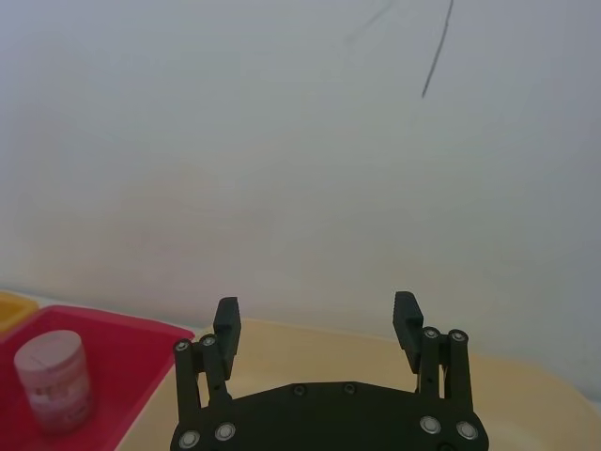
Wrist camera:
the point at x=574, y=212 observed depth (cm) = 34
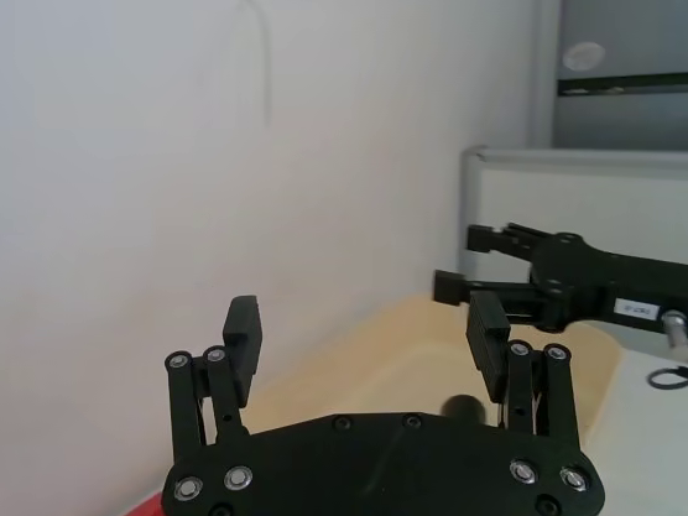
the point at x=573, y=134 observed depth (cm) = 87
